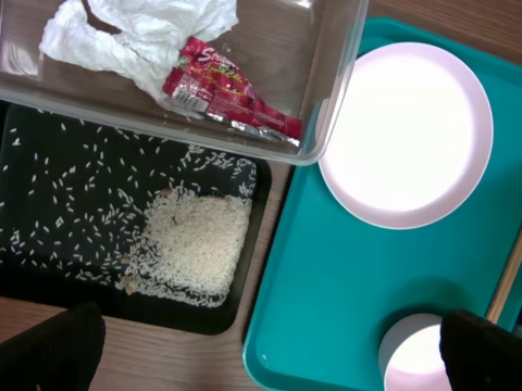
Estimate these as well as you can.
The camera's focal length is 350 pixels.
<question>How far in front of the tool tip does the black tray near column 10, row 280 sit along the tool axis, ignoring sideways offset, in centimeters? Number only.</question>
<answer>20.7</answer>
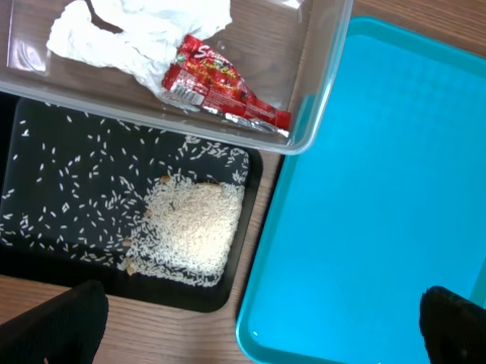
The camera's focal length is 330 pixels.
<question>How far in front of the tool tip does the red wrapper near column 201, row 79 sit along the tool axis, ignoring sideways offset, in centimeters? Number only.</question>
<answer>26.5</answer>
